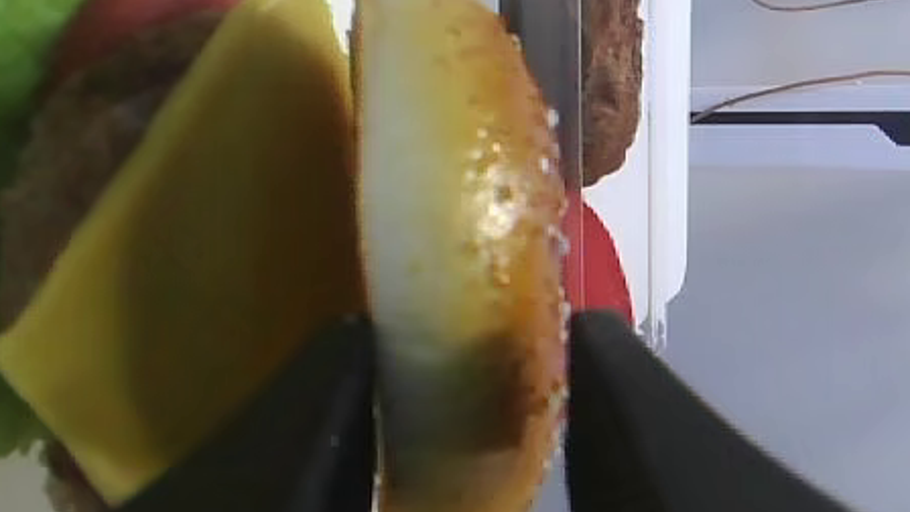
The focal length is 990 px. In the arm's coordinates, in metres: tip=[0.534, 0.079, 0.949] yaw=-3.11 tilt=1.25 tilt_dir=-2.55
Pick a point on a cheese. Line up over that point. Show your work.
Cheese: pixel (200, 242)
Going straight down, the gripper lands at: (31, 414)
Gap right in the picture ≈ -0.004 m
Gap up in the picture ≈ 0.023 m
Picture right, in the arm's axes = (cos(yaw), sin(yaw)) = (cos(-3.11), sin(-3.11)) = (-1.000, -0.032)
Picture up, in the arm's axes = (-sin(yaw), cos(yaw)) = (0.032, -1.000)
Move = gap right × picture right + gap up × picture up = -0.004 × (-1.000, -0.032) + 0.023 × (0.032, -1.000) = (0.005, -0.023) m
Goal = tip + move = (0.534, 0.079) + (0.005, -0.023) = (0.539, 0.056) m
Distance to move = √(0.005² + (-0.023)²) = 0.024 m
Lined up to begin with (within 0.02 m)? 0.024 ≥ 0.02, so no
